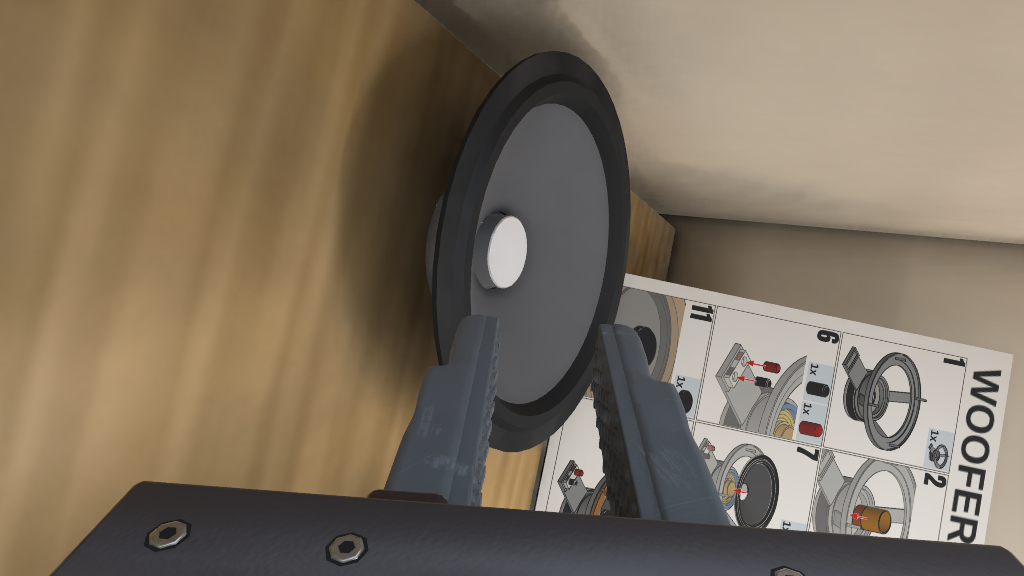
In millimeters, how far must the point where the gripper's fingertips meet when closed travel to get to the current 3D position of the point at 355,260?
103

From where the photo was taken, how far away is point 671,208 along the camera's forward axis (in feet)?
1.905

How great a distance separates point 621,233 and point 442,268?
161 mm

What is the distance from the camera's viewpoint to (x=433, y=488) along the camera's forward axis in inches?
3.71

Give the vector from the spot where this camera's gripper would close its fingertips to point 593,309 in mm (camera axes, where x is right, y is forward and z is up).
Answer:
(37, 172, 5)

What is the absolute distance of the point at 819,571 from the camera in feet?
0.222

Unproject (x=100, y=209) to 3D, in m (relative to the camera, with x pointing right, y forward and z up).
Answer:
(-0.107, 0.153, 0.020)

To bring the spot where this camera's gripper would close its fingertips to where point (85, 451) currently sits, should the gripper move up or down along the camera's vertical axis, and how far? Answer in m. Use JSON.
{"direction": "down", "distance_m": 0.026}

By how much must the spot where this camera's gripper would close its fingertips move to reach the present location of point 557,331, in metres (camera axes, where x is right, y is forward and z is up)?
(0.015, 0.156, -0.006)

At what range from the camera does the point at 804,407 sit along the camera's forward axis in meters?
0.400

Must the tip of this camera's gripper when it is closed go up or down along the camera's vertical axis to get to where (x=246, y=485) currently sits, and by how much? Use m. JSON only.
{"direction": "down", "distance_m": 0.051}

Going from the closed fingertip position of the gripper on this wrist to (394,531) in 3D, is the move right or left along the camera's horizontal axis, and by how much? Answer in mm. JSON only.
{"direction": "left", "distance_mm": 23}

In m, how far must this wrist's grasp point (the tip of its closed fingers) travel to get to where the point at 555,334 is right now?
0.155

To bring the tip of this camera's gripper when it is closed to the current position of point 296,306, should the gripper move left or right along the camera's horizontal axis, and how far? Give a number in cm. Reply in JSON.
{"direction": "left", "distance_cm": 8.7}

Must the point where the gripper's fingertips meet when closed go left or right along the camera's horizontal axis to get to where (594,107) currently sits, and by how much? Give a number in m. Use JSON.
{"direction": "right", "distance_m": 0.030}

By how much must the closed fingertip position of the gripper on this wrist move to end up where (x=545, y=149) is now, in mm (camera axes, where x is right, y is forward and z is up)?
(7, 120, 84)

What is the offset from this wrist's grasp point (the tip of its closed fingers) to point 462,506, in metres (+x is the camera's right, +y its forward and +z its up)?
(-0.016, -0.088, -0.010)

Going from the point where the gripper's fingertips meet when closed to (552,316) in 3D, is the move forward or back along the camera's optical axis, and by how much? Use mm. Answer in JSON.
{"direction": "forward", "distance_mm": 156}

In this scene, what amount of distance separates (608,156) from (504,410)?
147 mm

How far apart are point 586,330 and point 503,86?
6.20 inches
